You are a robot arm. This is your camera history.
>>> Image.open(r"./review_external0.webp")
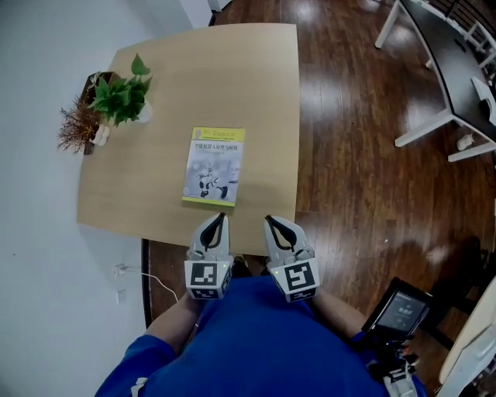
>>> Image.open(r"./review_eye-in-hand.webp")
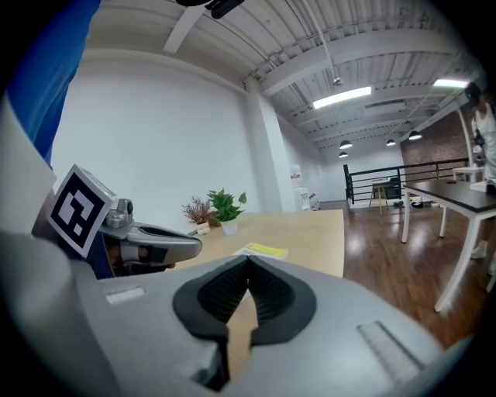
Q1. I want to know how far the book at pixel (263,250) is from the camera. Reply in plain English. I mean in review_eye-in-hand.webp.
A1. It's about 1.4ft away.

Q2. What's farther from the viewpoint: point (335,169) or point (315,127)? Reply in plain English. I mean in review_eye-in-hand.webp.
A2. Farther: point (335,169)

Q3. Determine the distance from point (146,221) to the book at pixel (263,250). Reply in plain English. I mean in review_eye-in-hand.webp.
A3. Best guess: 2.8ft.

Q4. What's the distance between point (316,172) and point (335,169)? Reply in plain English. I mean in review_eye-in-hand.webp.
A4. I'd say 3.3ft.

